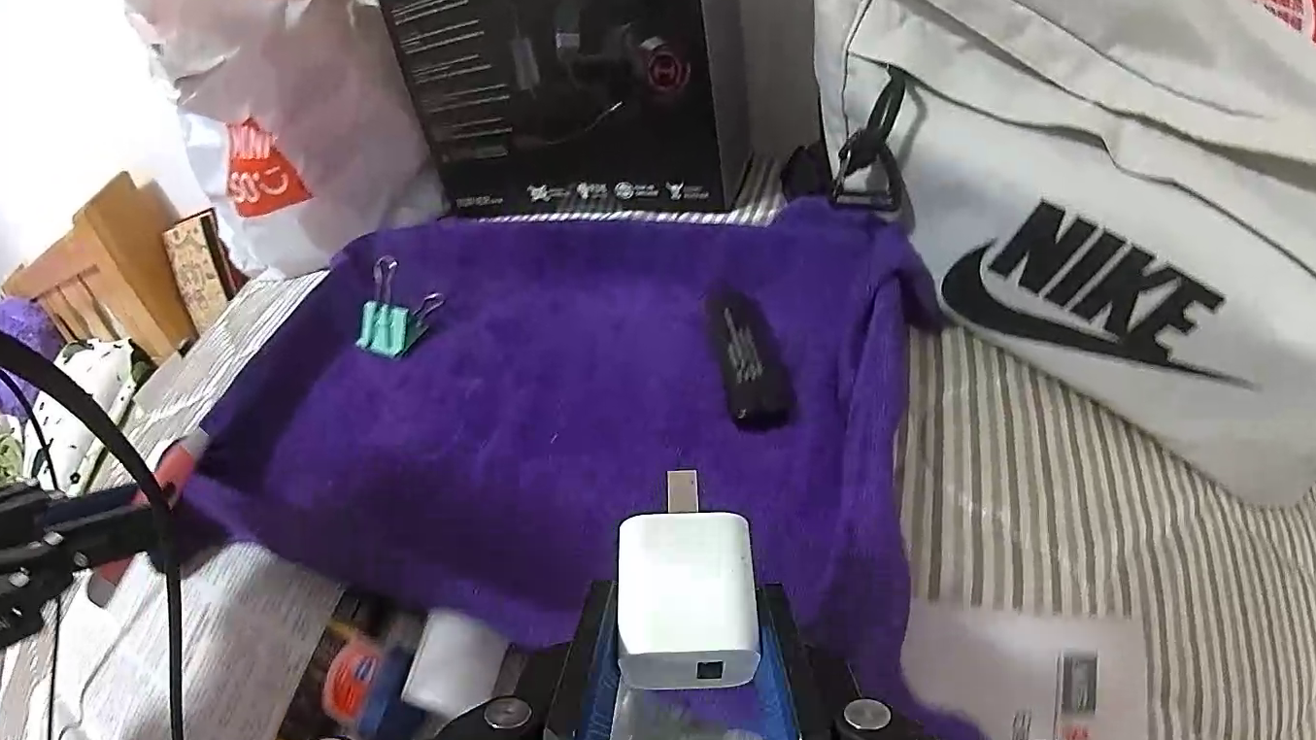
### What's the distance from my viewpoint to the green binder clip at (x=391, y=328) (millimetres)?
297 millimetres

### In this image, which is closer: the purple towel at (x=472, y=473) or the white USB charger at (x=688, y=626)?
the white USB charger

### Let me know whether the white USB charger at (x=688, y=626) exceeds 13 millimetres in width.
yes

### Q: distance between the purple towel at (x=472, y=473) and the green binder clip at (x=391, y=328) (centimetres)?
12.0 centimetres

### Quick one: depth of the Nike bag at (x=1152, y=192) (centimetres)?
15.1 centimetres

